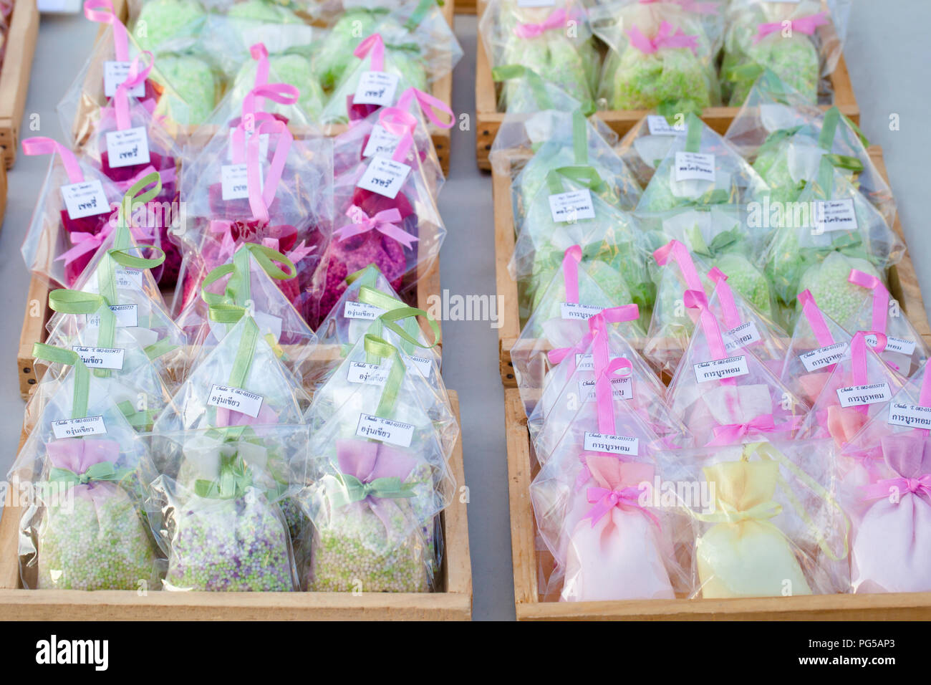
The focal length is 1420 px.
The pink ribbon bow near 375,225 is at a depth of 109.3 centimeters.
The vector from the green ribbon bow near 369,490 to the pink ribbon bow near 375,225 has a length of 26.5 centimeters.
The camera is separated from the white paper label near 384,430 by 91.9 centimeters.
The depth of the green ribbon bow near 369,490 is 90.4 centimeters.
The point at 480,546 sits 101.8 centimeters from the camera.
